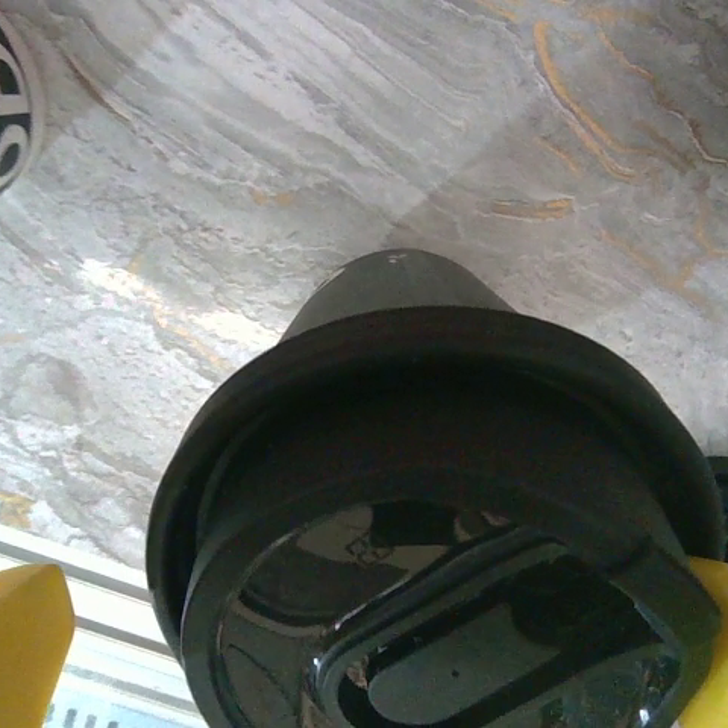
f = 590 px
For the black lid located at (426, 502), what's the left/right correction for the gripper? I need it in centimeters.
right by 0.8 centimetres
